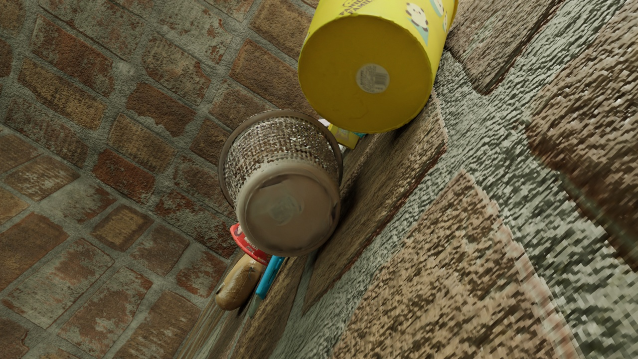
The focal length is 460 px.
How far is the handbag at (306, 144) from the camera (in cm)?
125.6
